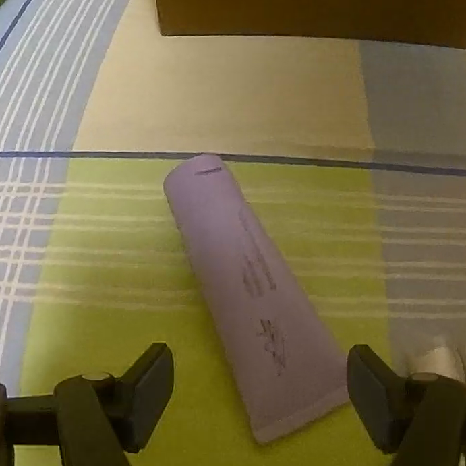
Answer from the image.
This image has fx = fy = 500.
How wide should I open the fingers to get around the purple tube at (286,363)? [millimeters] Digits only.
35
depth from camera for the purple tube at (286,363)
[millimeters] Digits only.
180
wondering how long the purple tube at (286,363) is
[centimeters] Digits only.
11.3
